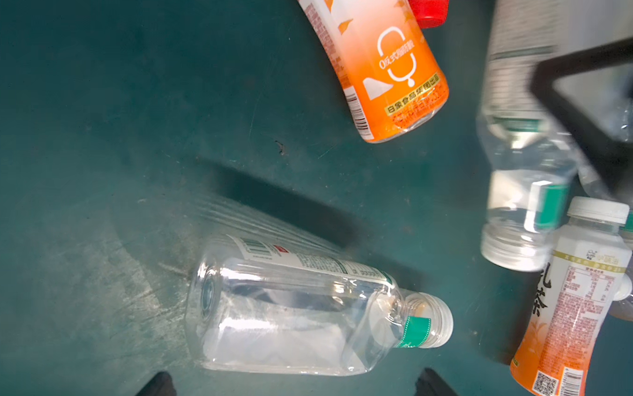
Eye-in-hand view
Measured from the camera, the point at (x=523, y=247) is 7 inches away.
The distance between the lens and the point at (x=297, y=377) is 10 inches.
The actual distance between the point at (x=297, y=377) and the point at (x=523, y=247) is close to 7 inches.
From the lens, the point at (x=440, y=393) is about 3 inches away.
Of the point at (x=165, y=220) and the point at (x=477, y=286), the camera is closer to the point at (x=165, y=220).
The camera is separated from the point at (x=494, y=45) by 8 inches.
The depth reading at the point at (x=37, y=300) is 7 inches.
